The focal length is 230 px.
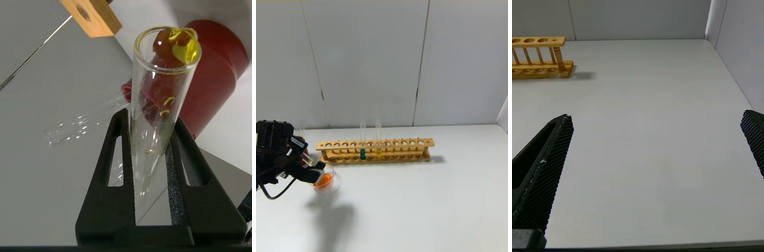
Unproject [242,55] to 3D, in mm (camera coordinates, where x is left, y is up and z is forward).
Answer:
(-98, 60, 188)

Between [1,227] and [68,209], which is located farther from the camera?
[68,209]

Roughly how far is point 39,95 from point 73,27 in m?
0.116

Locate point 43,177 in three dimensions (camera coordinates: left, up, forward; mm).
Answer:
(144, -89, 394)

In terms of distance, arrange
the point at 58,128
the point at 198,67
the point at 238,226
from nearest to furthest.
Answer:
the point at 238,226 < the point at 198,67 < the point at 58,128

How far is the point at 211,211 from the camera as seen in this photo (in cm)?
7.1

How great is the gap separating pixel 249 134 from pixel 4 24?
36.4 cm

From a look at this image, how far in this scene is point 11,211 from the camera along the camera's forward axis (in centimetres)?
38.5

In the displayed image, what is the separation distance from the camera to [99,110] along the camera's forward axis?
1.339 ft

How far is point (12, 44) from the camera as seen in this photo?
309 mm

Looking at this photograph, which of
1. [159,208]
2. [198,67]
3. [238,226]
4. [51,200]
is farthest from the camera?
[159,208]

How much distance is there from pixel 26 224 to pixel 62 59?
296 mm

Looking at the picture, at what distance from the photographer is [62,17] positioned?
0.329 meters

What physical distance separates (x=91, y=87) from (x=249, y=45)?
0.258 m

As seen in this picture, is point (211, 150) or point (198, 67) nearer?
point (198, 67)

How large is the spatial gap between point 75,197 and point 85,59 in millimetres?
260

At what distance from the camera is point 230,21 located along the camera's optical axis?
7.06 inches

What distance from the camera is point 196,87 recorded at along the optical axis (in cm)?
17.5

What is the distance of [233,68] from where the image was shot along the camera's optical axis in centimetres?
18.5

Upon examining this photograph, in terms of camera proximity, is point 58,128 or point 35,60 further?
point 58,128

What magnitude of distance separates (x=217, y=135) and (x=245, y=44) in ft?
0.767

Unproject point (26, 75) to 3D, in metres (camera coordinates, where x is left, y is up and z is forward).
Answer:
(0.146, 0.075, 0.331)

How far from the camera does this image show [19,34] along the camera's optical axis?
309 mm
